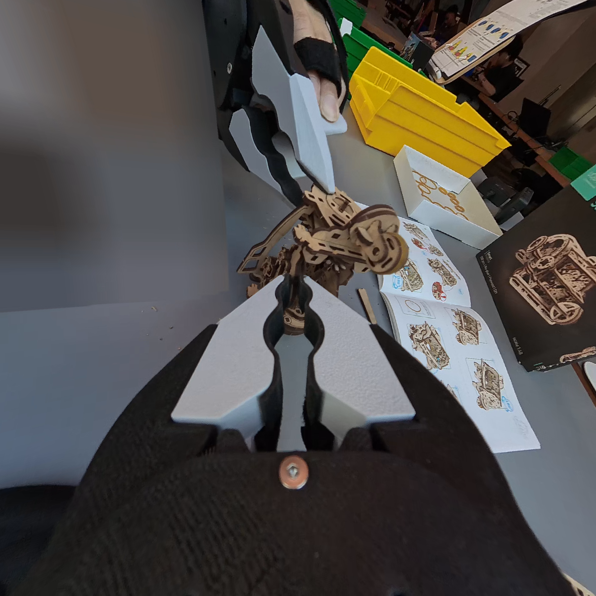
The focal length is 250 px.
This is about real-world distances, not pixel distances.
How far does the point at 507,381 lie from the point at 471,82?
13.226 feet

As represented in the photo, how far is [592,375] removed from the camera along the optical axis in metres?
0.33

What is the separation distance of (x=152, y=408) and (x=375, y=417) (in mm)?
59

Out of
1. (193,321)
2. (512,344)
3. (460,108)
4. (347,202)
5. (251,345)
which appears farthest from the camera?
(460,108)

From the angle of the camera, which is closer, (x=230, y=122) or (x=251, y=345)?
(x=251, y=345)

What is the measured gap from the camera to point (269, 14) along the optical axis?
138 mm

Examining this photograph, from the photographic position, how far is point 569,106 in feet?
13.34

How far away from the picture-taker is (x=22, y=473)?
110mm

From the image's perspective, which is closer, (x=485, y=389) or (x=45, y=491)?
(x=45, y=491)

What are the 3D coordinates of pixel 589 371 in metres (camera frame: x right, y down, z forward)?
(0.392, 0.099, 0.337)

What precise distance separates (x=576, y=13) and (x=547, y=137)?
5.08m

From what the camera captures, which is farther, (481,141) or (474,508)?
(481,141)

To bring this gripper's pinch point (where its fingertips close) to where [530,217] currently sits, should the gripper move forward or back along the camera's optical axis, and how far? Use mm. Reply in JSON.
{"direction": "forward", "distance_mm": 185}

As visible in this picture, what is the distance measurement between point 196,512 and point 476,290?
0.41 m

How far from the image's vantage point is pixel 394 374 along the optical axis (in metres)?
0.07

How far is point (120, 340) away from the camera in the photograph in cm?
15.3

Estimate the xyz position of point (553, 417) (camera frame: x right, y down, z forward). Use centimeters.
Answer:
(27.0, 12.7, 26.5)

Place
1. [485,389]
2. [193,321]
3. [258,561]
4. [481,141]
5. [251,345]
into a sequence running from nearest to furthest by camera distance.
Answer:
[258,561], [251,345], [193,321], [485,389], [481,141]

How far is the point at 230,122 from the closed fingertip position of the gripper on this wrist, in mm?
137

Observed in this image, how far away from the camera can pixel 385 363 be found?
79mm

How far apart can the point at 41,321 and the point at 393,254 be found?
196 mm

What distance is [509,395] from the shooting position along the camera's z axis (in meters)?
0.26

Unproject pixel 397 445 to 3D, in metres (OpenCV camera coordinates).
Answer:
(0.023, 0.034, 0.058)

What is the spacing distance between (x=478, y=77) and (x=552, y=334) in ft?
14.62

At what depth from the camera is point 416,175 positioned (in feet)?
1.64

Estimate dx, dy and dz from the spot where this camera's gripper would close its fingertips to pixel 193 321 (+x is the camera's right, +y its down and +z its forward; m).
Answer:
(-0.072, 0.029, 0.023)

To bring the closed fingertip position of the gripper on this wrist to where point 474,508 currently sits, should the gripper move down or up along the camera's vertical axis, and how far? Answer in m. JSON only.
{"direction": "down", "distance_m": 0.051}
